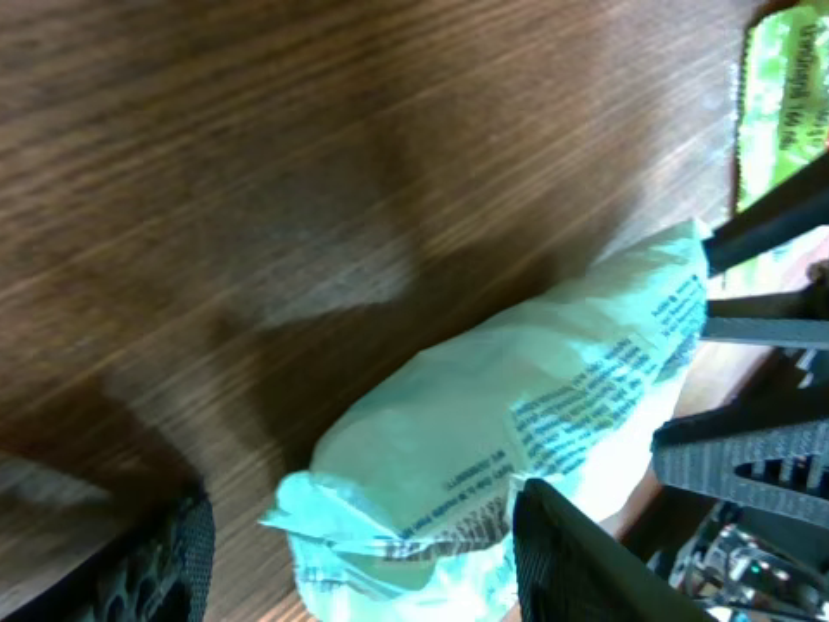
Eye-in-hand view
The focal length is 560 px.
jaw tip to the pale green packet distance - 19 cm
